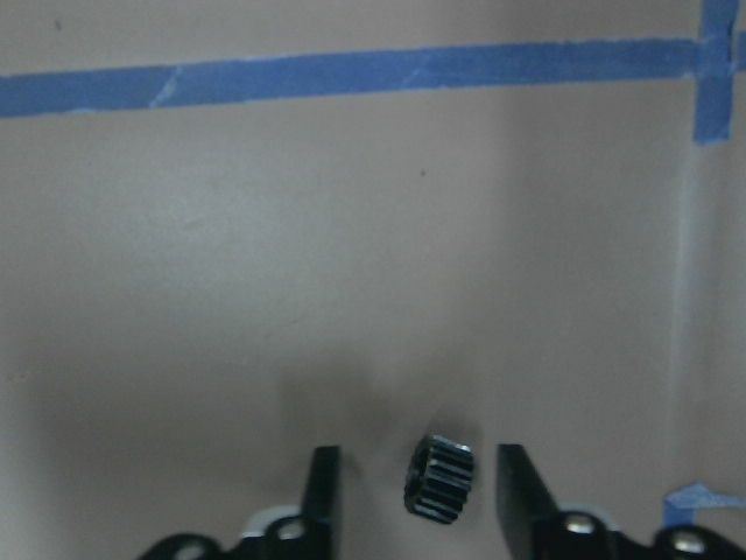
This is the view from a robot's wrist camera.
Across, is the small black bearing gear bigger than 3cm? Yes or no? no
